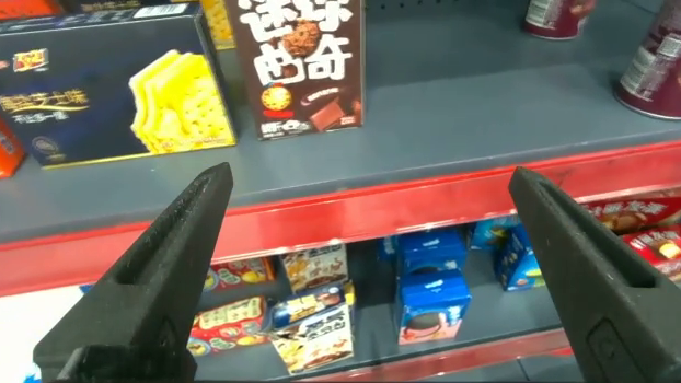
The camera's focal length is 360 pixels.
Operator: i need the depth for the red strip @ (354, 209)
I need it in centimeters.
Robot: 26.6 cm
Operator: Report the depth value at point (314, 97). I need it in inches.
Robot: 11.2 in
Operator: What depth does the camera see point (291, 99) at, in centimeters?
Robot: 27.9 cm
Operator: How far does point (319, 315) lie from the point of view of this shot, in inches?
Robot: 17.8 in
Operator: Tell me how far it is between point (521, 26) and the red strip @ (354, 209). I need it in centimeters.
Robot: 35.6 cm
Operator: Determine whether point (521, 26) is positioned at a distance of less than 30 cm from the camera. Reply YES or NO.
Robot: NO
